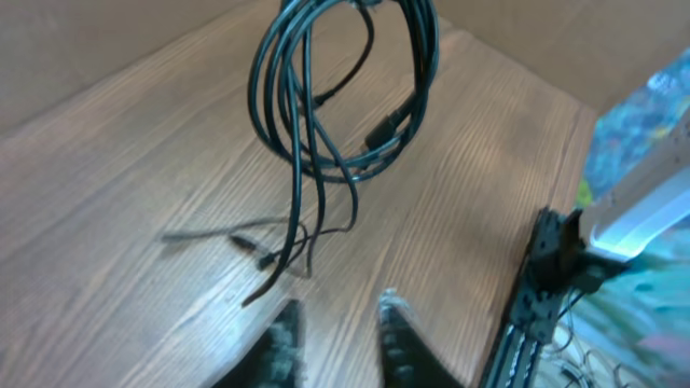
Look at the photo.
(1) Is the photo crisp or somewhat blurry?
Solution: Somewhat blurry
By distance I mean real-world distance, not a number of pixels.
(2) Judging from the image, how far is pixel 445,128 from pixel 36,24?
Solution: 663 mm.
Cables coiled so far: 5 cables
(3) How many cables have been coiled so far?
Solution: 5 cables
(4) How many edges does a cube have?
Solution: 12 edges
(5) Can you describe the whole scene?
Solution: A bundle of dark cable hangs over a brown wood-grain surface, with its shadow falling below it. On the right are a black grooved strip, a pale device and some bluish patterned material. Blurry dark gripper fingers show at the bottom edge.
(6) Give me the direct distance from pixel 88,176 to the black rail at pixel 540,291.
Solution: 682 mm.
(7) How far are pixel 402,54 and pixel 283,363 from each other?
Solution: 820 mm.
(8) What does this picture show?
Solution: A coiled dark cable is held up above a wood-grain surface, with its loose ends hanging down.
